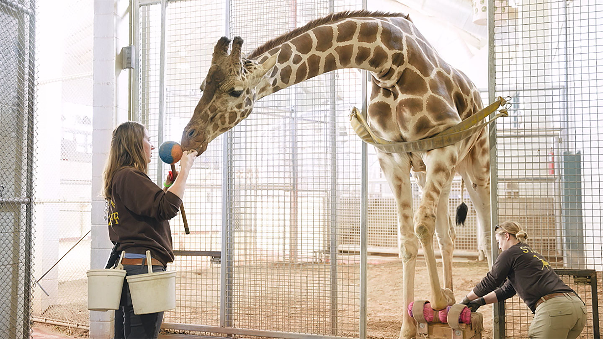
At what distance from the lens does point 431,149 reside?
9.95 ft

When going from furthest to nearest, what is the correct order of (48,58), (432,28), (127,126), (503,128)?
(432,28), (48,58), (503,128), (127,126)

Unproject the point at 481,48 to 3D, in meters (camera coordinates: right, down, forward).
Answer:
(4.22, -2.83, 10.89)

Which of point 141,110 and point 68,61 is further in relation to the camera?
point 68,61

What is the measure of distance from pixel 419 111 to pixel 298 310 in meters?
2.81

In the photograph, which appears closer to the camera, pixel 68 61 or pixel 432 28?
pixel 68 61

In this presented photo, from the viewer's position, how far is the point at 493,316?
136 inches

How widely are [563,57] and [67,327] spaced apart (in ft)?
22.8

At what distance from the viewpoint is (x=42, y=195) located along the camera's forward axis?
253 inches

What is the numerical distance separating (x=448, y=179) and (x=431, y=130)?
0.37m

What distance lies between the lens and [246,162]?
4578mm

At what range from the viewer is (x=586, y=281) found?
339 cm

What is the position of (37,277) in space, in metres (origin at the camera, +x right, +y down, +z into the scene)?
(-3.36, 1.37, 5.91)

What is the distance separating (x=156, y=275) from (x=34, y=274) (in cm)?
435

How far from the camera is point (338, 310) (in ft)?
13.0

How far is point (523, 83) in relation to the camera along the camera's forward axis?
11.9ft

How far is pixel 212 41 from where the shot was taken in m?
5.31

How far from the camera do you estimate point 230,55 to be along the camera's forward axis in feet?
8.99

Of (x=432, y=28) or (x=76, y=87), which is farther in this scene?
(x=432, y=28)

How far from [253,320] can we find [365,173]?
72.1 inches

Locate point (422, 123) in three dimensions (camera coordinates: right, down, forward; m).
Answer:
(0.79, -0.30, 3.03)

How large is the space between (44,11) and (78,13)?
0.67 m

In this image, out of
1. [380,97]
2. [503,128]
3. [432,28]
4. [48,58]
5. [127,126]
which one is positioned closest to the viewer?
[127,126]
